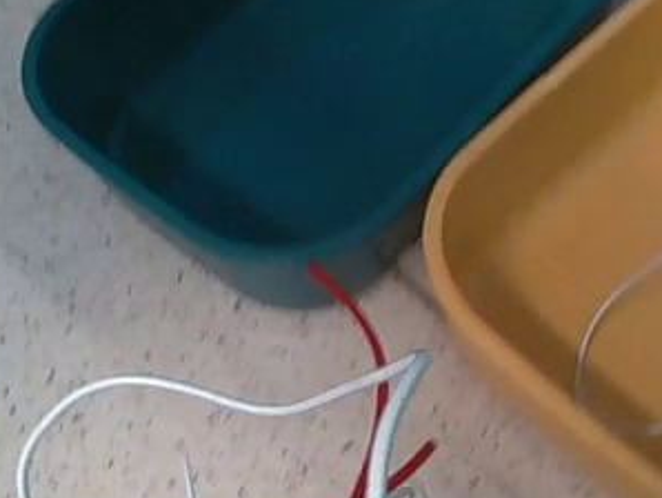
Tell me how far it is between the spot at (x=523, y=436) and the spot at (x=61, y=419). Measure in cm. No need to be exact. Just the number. 17
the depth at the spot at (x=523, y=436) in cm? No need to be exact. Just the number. 31
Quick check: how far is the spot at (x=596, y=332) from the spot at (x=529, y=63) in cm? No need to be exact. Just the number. 10
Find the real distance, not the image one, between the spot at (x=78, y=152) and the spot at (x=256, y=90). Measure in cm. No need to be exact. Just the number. 11
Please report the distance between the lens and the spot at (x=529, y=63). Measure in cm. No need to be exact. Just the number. 31
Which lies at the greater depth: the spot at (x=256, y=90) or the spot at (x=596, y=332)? spot at (x=256, y=90)
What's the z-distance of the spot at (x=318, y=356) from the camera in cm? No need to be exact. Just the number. 33
